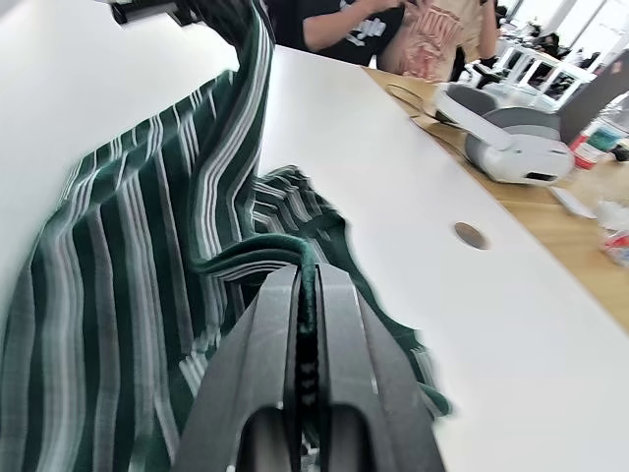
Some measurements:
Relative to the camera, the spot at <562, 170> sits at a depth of 51.2 centimeters.
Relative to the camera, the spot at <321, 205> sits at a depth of 31.1 centimeters.
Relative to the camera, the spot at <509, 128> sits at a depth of 49.8 centimeters.
